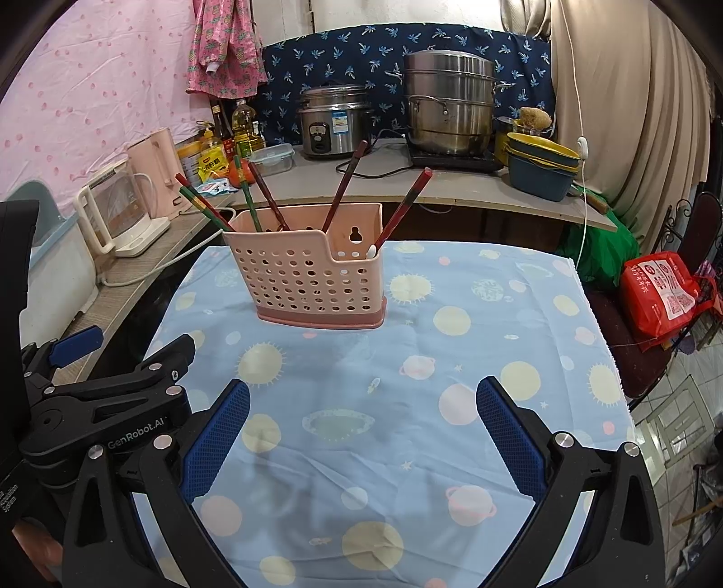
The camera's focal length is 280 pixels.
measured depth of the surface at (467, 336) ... 34 centimetres
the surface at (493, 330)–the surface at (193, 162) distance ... 99 centimetres
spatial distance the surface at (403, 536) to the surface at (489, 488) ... 9 centimetres
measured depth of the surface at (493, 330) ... 34 centimetres
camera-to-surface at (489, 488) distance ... 20 centimetres
